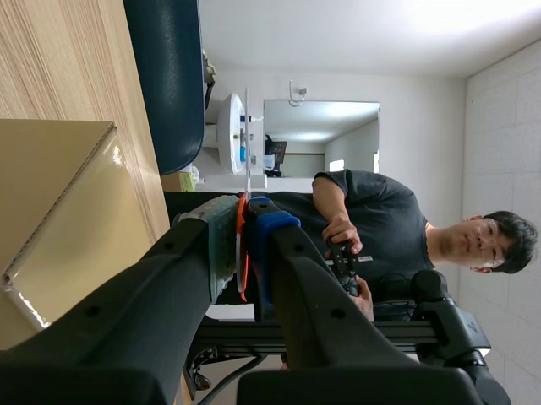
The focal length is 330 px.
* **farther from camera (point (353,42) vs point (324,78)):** point (324,78)
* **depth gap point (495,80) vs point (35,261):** 210 cm
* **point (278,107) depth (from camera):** 260 cm
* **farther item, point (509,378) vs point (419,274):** point (509,378)
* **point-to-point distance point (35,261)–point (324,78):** 261 cm
